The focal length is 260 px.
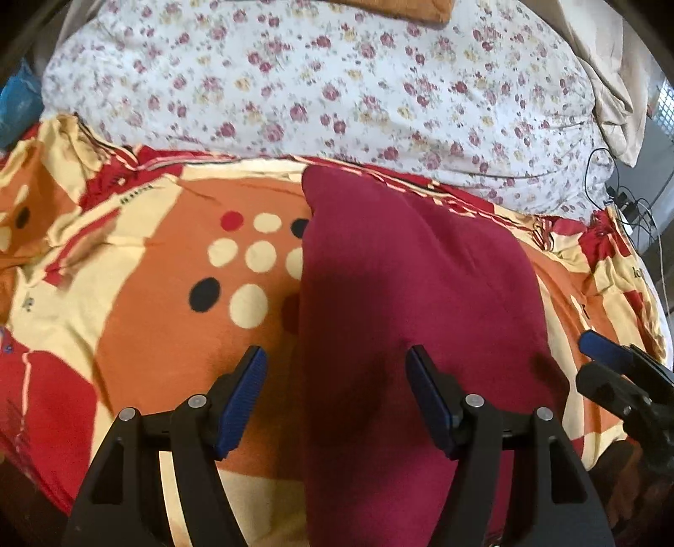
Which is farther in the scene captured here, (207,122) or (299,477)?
(207,122)

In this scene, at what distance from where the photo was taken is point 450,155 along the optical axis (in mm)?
372

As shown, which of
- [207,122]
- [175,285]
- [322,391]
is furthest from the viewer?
[207,122]

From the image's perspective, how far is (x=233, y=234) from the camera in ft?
0.780

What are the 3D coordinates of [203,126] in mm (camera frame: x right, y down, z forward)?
(-213, -248, 318)

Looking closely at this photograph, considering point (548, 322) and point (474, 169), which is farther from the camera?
point (474, 169)

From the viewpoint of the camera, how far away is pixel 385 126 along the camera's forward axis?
0.345m

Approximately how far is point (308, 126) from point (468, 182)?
29.7cm

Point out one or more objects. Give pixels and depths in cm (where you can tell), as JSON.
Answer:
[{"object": "folded maroon garment", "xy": [405, 294]}, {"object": "patterned blanket", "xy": [159, 319], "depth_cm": 16.7}]

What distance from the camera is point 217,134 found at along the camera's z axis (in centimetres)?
33.0

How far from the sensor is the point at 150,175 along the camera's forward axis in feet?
0.987

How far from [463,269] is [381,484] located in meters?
0.143

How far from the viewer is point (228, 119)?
320mm

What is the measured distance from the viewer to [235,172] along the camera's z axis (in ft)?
1.065

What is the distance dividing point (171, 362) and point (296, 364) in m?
0.092

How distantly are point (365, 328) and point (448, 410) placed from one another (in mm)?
68

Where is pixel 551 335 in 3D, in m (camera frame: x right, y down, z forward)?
(0.263, 0.066, 0.232)

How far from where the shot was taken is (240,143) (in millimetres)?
344
